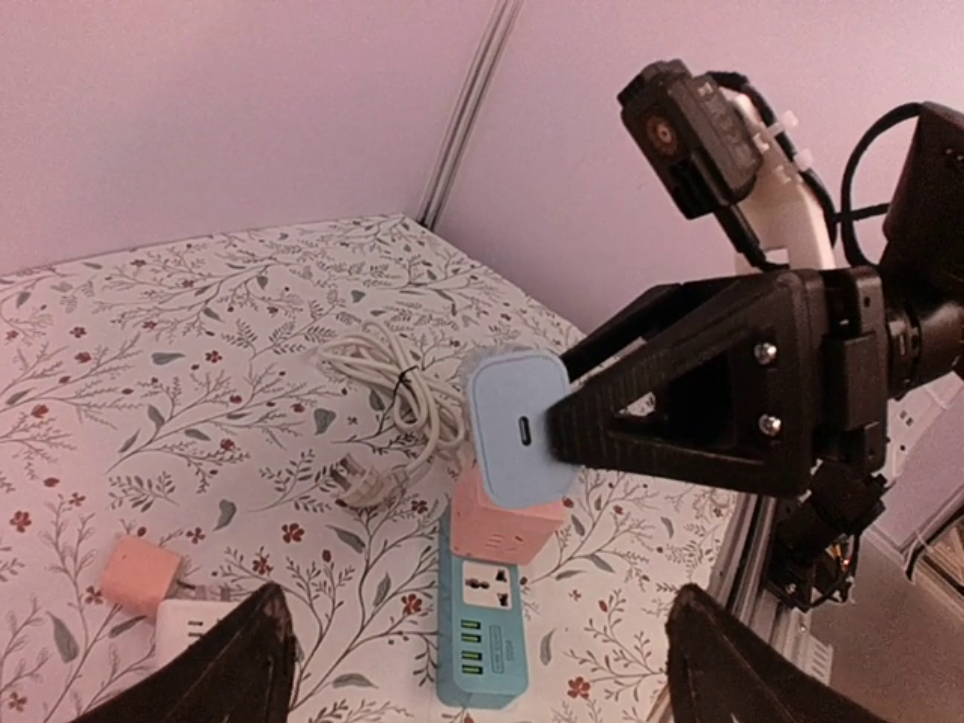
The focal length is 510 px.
To reach the pink socket cube at pixel (139,579), the blue power strip would have to move horizontally in the image, toward the left.
The vertical direction in the image that takes the gripper away from the blue power strip is up.
